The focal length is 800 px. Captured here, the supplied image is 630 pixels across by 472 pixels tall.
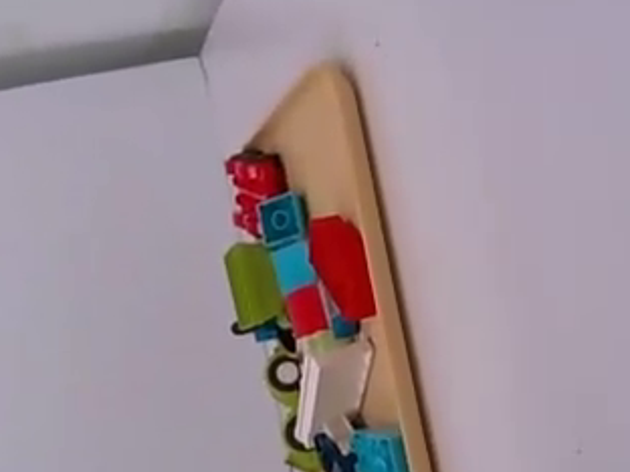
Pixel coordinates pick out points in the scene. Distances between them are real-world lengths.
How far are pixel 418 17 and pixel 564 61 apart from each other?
0.348 feet

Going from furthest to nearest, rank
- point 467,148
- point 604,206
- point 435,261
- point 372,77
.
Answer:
point 372,77, point 435,261, point 467,148, point 604,206

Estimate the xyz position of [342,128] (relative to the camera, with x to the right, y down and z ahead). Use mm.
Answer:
(14, -58, 452)

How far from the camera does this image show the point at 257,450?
791mm

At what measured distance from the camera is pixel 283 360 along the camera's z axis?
2.033 ft

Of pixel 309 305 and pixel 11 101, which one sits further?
pixel 11 101

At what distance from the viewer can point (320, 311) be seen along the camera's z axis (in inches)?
20.59

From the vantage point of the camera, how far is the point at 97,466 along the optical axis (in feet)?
2.453

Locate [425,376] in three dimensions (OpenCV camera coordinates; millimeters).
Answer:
(60, 78, 439)

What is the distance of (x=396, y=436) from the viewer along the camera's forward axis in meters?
0.446

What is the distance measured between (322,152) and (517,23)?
22.3cm

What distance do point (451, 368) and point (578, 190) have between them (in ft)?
0.475

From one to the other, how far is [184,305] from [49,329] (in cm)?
13.7

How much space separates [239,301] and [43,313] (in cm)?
24.9

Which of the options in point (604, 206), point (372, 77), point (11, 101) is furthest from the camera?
point (11, 101)

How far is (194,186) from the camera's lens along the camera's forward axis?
81.7cm

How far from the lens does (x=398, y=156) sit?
1.388 ft

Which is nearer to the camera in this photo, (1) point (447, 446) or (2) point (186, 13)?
(1) point (447, 446)

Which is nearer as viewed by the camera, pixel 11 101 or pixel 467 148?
pixel 467 148

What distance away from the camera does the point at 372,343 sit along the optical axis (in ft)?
1.617

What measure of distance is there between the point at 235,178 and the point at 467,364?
31.5 cm

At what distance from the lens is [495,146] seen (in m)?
0.335

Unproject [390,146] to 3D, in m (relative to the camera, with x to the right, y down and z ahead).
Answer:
(0.039, -0.046, 0.431)
